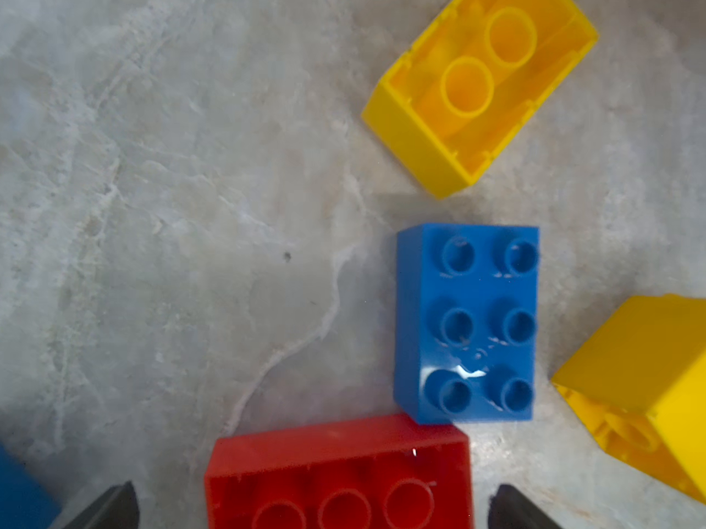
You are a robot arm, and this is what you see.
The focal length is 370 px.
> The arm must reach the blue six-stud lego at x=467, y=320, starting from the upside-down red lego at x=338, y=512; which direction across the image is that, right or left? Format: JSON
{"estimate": "right"}
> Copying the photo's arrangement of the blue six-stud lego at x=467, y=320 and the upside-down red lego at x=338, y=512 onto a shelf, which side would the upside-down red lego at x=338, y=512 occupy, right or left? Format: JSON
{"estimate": "left"}
